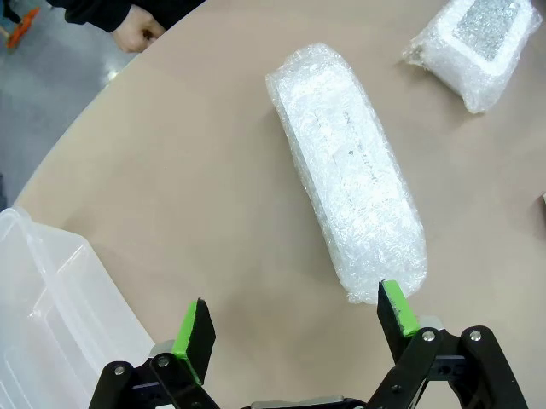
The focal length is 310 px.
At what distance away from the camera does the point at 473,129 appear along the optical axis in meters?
0.23

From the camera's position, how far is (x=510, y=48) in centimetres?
17.8

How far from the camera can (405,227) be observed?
0.16 metres

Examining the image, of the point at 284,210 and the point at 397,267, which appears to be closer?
the point at 397,267

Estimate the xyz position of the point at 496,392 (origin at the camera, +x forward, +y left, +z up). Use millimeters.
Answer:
(54, -59, -48)

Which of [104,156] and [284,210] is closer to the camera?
[284,210]

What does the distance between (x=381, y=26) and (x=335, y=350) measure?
303 millimetres

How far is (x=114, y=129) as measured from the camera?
0.983ft

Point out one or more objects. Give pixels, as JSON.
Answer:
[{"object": "clear plastic bin", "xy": [43, 298]}]

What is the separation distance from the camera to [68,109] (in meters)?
1.47

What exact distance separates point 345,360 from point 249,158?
0.19 meters

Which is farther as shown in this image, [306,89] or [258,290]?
[258,290]

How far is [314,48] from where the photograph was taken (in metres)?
0.19

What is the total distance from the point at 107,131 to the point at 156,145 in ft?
0.25

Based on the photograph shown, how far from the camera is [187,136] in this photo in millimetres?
279

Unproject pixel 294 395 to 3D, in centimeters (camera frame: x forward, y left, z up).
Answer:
(23.2, -2.0, -16.2)

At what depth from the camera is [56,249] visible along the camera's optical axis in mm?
211

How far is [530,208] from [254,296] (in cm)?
26.2
